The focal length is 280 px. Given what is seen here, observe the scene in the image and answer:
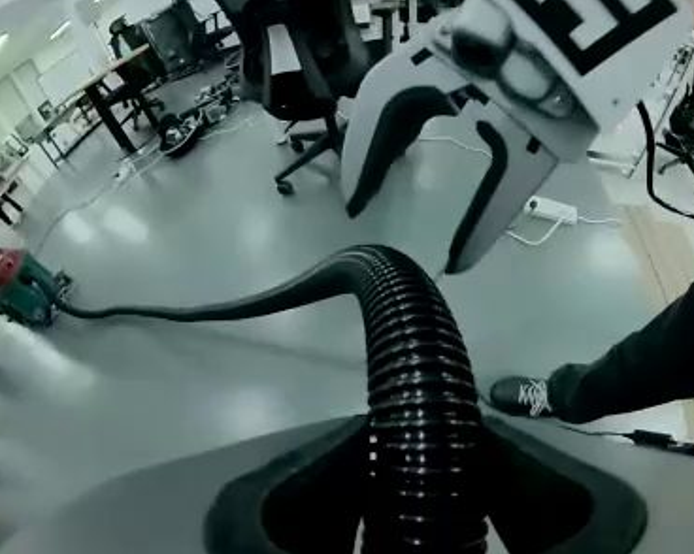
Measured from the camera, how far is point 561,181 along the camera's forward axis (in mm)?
1070

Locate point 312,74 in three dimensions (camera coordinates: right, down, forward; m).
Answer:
(-0.145, -0.669, 0.853)

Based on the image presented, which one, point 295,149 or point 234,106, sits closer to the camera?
point 295,149

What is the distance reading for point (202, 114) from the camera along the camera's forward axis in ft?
6.713

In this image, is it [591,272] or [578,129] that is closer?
[578,129]

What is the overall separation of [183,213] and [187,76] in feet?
12.244

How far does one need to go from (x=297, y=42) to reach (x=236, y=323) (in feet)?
3.204

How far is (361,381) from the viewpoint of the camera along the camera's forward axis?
2.754 feet

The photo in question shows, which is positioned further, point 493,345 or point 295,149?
point 295,149

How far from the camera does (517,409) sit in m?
0.651

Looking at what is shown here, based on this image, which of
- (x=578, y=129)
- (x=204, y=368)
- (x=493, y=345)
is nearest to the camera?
(x=578, y=129)

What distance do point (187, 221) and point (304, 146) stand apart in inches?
30.20

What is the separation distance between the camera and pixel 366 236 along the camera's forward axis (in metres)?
1.139

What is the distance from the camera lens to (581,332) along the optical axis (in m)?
0.708

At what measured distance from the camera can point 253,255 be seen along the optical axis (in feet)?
4.024

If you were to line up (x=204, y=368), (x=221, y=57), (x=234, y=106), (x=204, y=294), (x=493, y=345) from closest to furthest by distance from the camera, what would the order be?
(x=493, y=345)
(x=204, y=368)
(x=204, y=294)
(x=234, y=106)
(x=221, y=57)

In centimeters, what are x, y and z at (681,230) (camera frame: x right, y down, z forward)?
(183.5, -27.6, 89.2)

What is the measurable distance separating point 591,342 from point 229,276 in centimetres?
138.2

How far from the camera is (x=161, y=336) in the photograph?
1.129m

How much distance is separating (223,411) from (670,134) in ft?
12.070

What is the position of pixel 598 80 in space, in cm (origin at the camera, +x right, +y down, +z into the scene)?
(9.3, -8.1, 7.0)

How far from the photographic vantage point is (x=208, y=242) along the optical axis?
1.352m

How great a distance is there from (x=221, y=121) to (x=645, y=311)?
297.0cm
